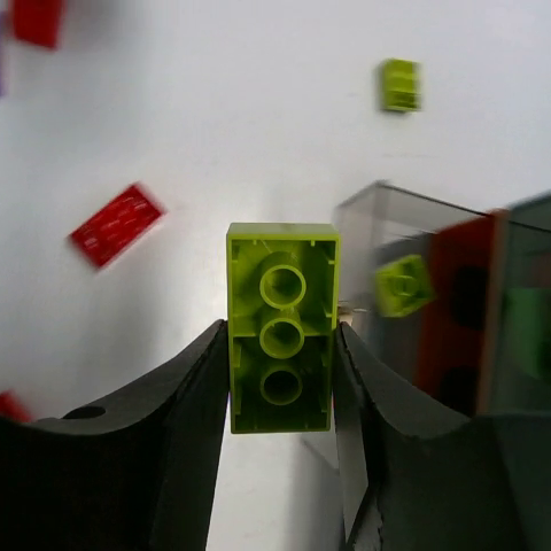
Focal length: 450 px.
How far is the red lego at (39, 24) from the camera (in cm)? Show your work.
True span ≈ 3.3 cm
Edge pixels: (12, 24), (60, 24)
Span in pixels = 60 - 12 = 48 px
Distance = focal length · true span / span in pixels = 450 · 3.3 / 48 = 30.9 cm
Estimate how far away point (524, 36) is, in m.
0.488
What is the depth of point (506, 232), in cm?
25.8
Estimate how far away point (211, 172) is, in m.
0.370
